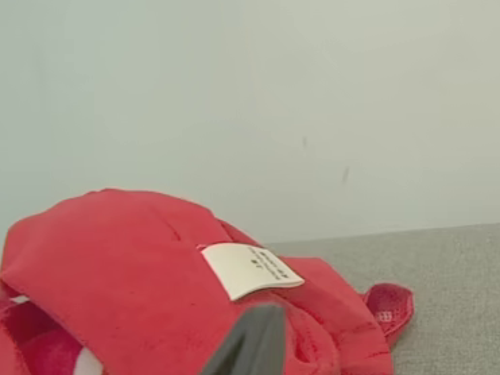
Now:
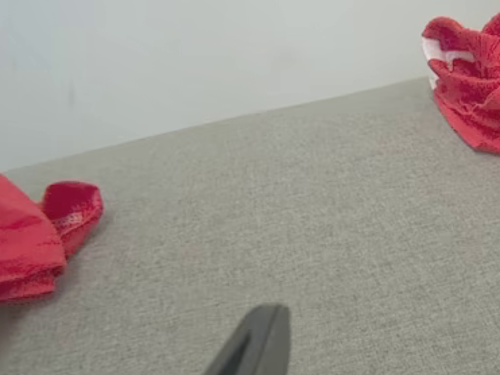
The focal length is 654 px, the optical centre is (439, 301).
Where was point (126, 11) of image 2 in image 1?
[416, 110]
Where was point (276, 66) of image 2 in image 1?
out of view
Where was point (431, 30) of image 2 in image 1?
out of view
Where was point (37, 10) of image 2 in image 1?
[341, 100]
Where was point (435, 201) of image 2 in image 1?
out of view
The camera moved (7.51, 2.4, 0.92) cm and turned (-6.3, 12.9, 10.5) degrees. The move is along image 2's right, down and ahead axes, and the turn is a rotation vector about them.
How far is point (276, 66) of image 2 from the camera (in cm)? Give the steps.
Match in image 1: out of view, so can't triangulate
Depth ≈ 60.1 cm
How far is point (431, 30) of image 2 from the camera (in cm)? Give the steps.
Match in image 1: out of view, so can't triangulate
Depth ≈ 40.3 cm
